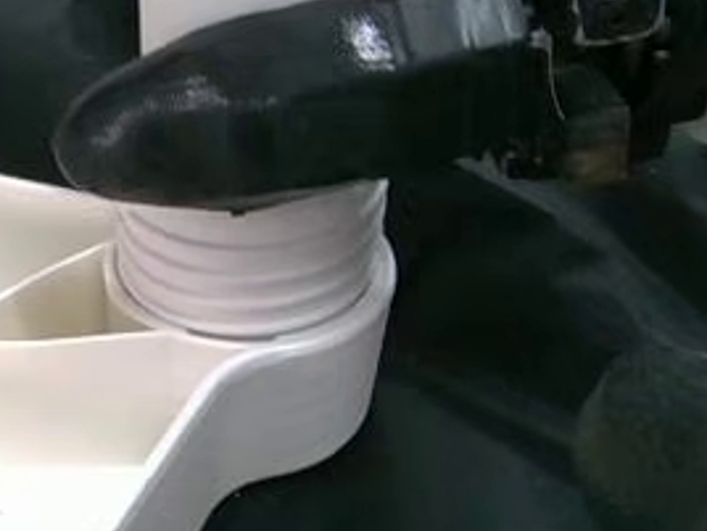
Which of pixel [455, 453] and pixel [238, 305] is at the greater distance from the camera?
Pixel [455, 453]
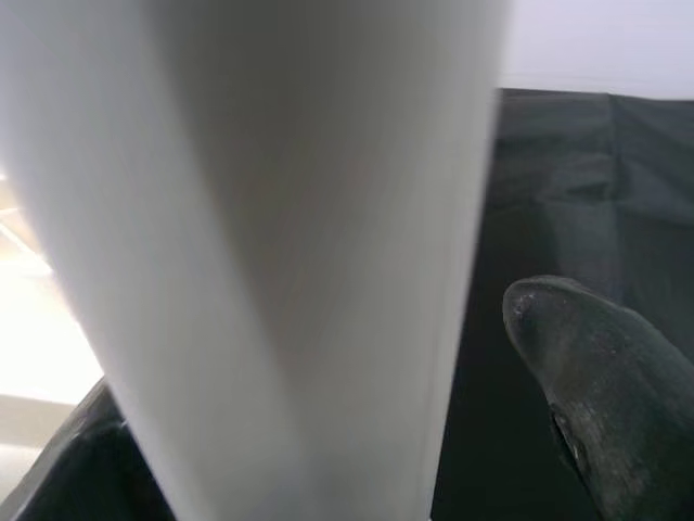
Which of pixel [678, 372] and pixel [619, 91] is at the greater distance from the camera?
Pixel [619, 91]
